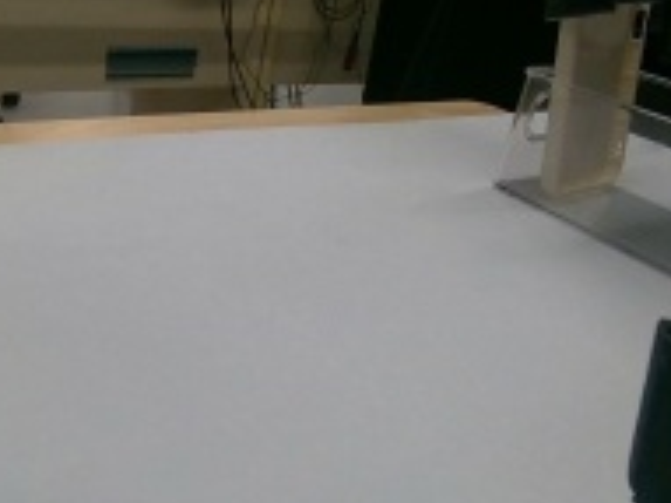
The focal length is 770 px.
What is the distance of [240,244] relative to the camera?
1.195 ft

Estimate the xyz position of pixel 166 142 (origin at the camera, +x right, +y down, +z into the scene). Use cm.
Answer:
(-10.6, -6.8, 47.2)

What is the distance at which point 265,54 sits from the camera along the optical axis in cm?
174.2

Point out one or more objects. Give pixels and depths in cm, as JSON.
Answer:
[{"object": "phone case", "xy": [598, 33], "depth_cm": 49.2}]

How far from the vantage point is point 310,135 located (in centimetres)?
53.6

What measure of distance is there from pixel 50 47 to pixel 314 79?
2.110 feet

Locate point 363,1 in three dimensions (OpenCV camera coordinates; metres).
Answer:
(0.054, -0.569, 1.831)

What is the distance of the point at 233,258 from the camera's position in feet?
1.140

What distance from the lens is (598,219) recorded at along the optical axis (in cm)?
46.4

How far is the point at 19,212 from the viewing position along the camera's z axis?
34.6cm

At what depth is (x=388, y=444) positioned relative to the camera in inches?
9.91

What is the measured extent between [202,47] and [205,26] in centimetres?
4.4

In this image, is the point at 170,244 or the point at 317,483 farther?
the point at 170,244

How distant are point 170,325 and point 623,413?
0.560ft

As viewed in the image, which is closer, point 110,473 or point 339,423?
point 110,473

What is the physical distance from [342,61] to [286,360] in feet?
5.493

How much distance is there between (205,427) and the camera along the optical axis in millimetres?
237

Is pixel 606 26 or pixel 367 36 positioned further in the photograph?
pixel 367 36
